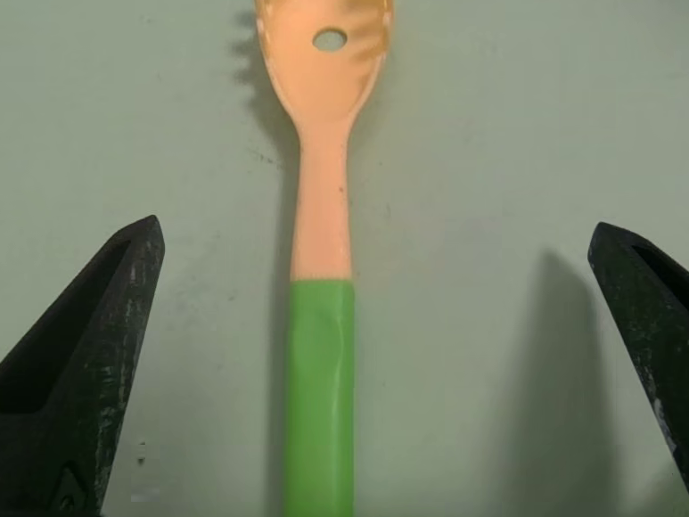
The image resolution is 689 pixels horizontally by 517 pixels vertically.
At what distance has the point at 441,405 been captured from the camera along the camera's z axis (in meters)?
0.125

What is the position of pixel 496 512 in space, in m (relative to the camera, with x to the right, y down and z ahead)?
(0.031, 0.052, 0.117)

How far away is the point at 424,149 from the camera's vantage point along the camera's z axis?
0.147 metres

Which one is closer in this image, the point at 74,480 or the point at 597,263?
the point at 74,480

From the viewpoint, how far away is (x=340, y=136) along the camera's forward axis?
0.137m

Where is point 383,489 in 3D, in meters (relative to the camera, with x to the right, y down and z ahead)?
(0.008, 0.048, 0.119)

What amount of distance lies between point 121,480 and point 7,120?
4.10 inches

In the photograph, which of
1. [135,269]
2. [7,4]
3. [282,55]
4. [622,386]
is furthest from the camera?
[7,4]

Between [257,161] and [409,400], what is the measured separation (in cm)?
7.1

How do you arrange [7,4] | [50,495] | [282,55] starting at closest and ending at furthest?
[50,495]
[282,55]
[7,4]

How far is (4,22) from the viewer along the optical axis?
0.170 metres

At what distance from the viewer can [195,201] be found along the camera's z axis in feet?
0.476

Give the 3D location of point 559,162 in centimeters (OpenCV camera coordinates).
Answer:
(5.3, -2.4, 14.4)

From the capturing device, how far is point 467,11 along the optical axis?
6.39 inches

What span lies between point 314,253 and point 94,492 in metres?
0.062

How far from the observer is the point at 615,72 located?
153 millimetres

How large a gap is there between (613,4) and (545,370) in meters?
0.106

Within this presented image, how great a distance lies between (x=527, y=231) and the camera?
0.138 m

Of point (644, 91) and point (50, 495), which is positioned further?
point (644, 91)

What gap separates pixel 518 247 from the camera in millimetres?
137

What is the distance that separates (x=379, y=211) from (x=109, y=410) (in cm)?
7.8

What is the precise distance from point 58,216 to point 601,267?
0.130 m

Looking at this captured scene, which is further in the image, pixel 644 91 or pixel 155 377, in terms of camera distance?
pixel 644 91
